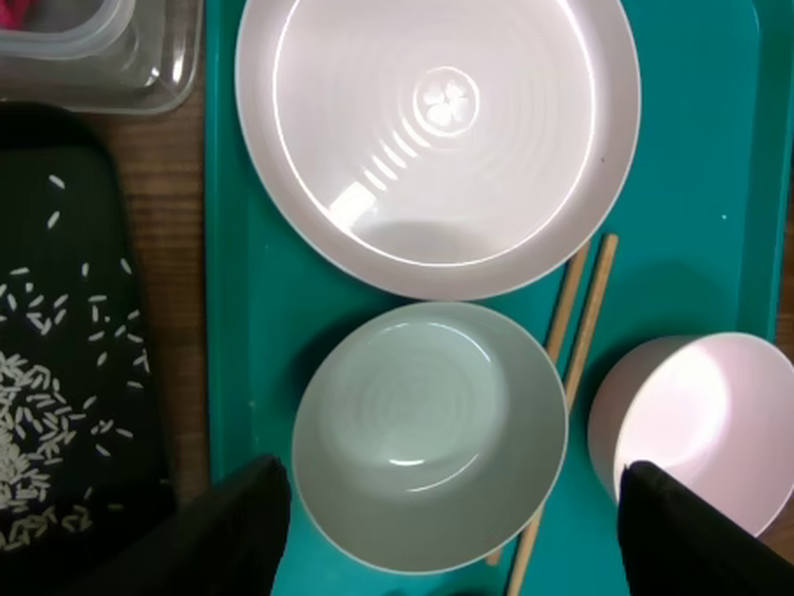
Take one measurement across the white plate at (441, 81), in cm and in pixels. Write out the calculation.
Real size ≈ 18.1 cm
Edge pixels: (243, 132), (637, 132)
Apparent size = 637 − 243 = 394 px
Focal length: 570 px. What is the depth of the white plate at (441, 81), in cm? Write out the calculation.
Distance from the camera = focal length × real size ÷ apparent size = 570 × 18.1 ÷ 394 = 26.2 cm
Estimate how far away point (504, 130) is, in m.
0.276
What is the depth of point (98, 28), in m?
0.142
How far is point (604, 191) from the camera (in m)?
0.281
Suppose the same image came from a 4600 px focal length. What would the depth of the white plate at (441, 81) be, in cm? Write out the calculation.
Distance from the camera = focal length × real size ÷ apparent size = 4600 × 18.1 ÷ 394 = 211.3 cm
